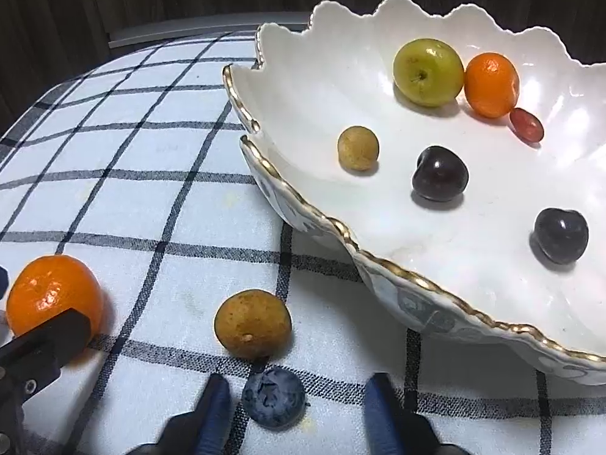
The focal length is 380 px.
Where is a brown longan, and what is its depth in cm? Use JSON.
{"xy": [253, 323], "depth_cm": 12.7}
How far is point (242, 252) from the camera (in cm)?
17.0
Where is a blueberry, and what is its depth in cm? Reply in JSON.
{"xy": [272, 400], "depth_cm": 11.8}
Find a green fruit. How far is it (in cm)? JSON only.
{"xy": [428, 71], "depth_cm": 19.6}
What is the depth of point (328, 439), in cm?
12.3
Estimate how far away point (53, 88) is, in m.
0.287
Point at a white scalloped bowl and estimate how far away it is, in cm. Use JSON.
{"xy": [476, 316], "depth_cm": 7.6}
